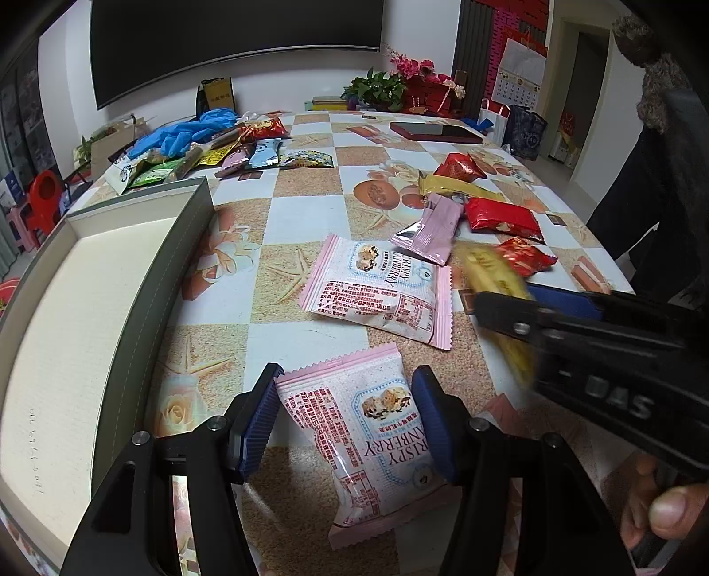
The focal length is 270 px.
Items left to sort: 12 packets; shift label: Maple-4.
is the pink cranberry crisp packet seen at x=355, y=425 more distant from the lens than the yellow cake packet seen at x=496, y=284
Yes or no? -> no
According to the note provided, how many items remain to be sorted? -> 12 packets.
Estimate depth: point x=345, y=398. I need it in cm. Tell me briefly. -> Around 10.3 cm.
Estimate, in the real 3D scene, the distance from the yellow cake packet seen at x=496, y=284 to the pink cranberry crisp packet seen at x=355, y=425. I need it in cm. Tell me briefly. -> That's roughly 9.8 cm.
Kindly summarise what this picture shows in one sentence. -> The picture shows black grippers handling wrapped snack packets on a patterned table beside an open box in an indoor room.
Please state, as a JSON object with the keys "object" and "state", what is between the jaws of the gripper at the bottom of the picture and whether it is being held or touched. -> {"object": "pink and white cranberry snack packet", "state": "held or touched between the jaws"}
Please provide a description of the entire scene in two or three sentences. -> A table with a checked cloth printed with starfish, shells and flowers holds many wrapped snack packets in pink, red, yellow and other colours, with an open, pale-lined box at the left. Black gripper jaws reach in from the bottom edge, and a second black gripper is at the right. Behind the table are a large dark screen on a white wall, a plant with pink flowers, and a person in dark clothing at the right.
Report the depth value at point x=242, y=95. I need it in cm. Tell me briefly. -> Around 104.8 cm.
